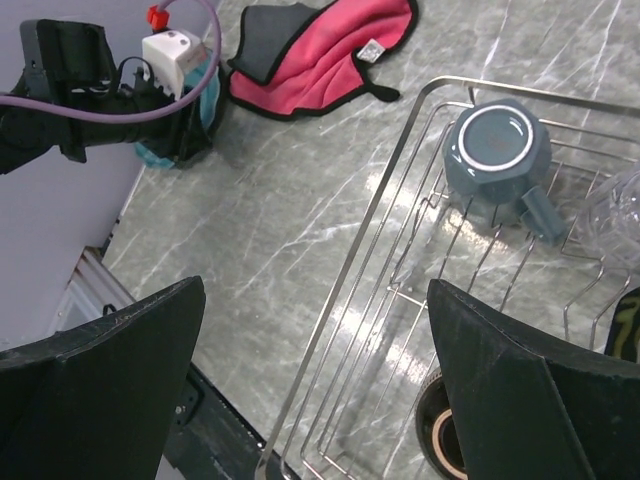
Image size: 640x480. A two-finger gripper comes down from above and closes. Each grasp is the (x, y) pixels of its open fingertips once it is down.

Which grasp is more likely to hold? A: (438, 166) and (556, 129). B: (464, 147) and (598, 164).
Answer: A

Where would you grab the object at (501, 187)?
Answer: [[440, 181], [561, 146]]

